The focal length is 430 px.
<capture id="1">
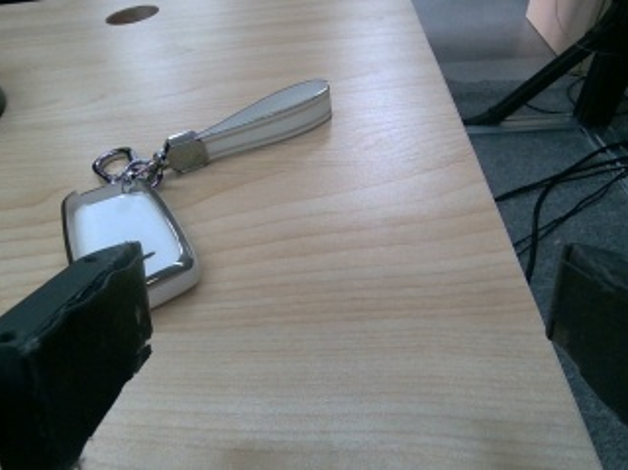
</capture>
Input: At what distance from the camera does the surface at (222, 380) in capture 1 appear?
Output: ~5.1 inches
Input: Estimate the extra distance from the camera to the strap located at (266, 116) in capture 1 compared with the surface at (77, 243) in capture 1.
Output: ~1.8 inches
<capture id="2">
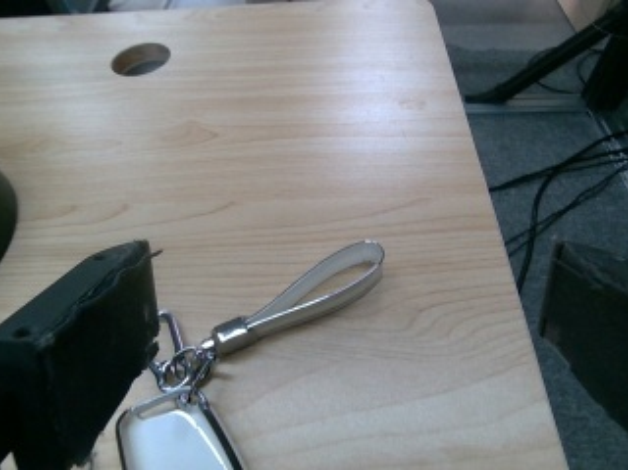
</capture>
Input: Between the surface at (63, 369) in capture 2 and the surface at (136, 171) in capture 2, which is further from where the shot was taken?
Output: the surface at (136, 171) in capture 2
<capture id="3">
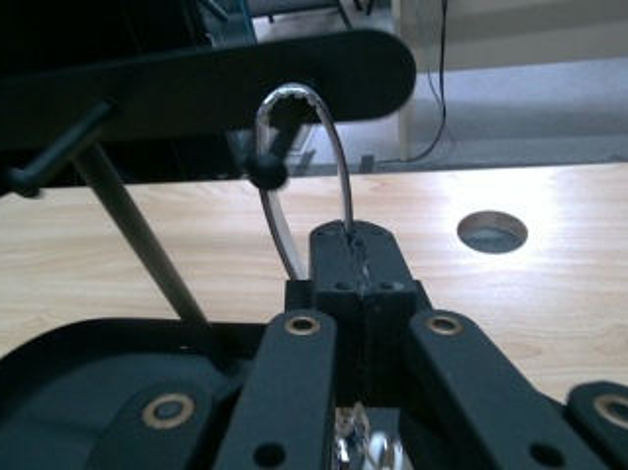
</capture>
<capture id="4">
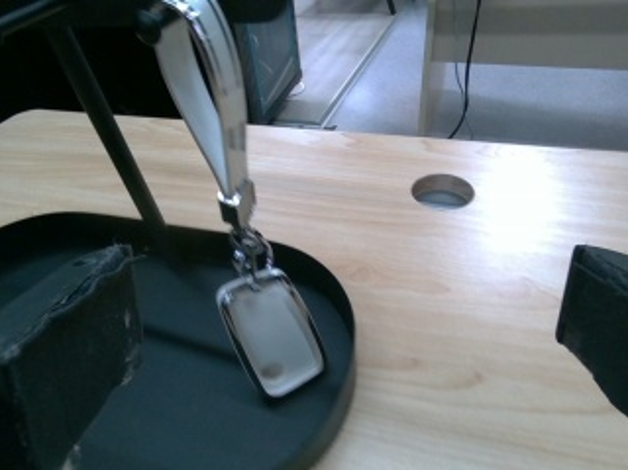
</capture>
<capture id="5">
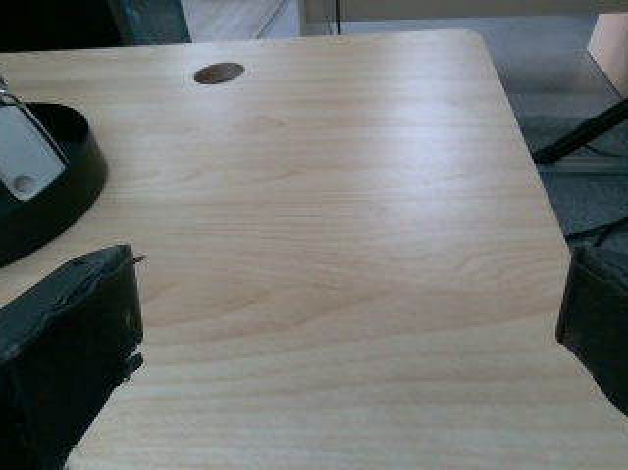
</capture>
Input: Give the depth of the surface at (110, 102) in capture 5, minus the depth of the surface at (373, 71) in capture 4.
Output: -70.1 inches
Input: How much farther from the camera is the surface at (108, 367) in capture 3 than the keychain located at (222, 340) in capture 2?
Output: 3.7 inches
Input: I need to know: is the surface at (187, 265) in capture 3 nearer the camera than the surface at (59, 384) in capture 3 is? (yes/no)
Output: no
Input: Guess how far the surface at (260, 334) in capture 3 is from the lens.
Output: ~9.8 inches
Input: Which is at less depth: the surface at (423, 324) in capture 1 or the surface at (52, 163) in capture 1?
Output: the surface at (423, 324) in capture 1
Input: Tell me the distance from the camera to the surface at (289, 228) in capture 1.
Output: ~6.8 inches
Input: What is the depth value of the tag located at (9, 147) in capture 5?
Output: ~10.1 inches
